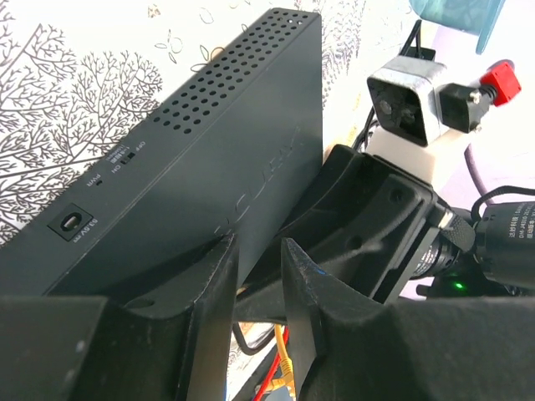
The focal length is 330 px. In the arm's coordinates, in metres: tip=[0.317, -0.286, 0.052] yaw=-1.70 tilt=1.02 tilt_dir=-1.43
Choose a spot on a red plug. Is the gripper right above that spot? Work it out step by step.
Red plug: pixel (500, 77)
Spot straight below the gripper: (237, 233)
Gap right in the image ≈ 0.118 m
Gap up in the image ≈ 0.057 m
Image right, in the arm's axes = (cos(yaw), sin(yaw)) = (cos(-1.70), sin(-1.70)) = (-0.129, -0.992)
Image up, in the arm's axes = (-sin(yaw), cos(yaw)) = (0.992, -0.129)
Move = gap right * image right + gap up * image up = 0.118 * (-0.129, -0.992) + 0.057 * (0.992, -0.129) = (0.041, -0.124) m
Target = tip + move = (0.317, -0.286) + (0.041, -0.124) = (0.358, -0.410) m
Distance to move = sqrt(0.041^2 + (-0.124)^2) = 0.131 m
Lined up (within 0.02 m)? 0.131 >= 0.02, so no
